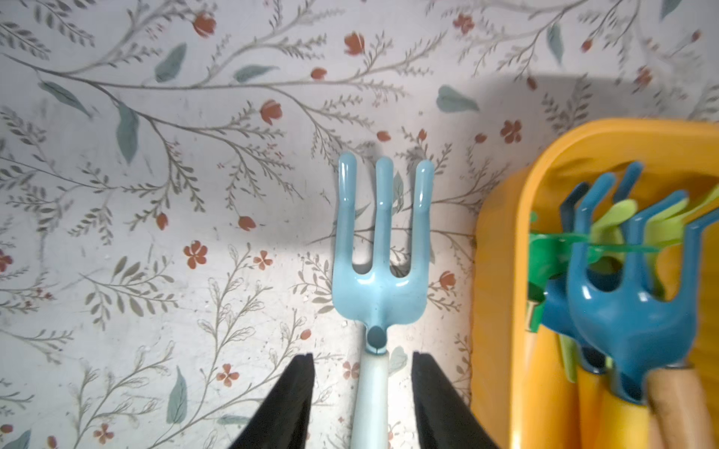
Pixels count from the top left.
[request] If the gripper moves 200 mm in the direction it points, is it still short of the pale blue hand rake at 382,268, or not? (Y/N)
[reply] N.
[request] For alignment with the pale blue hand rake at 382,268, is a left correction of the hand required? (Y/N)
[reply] N.
